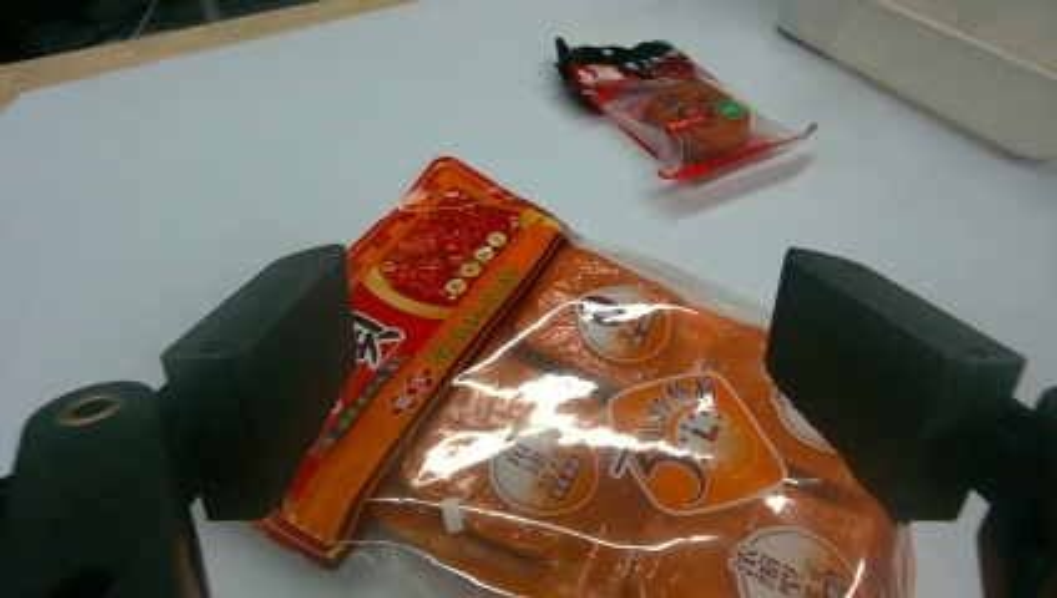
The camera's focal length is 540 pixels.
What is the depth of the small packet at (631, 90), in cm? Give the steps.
Actual size ~ 14.4 cm
Edges: (556, 47), (751, 158)
Size in the image = sqrt((751 - 556)**2 + (158 - 47)**2) = 224 px
Distance = focal length * actual size / size in the image = 540 * 14.4 / 224 = 34.7 cm
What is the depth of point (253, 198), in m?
0.269
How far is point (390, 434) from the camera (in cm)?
18.2
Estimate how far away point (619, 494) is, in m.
0.169
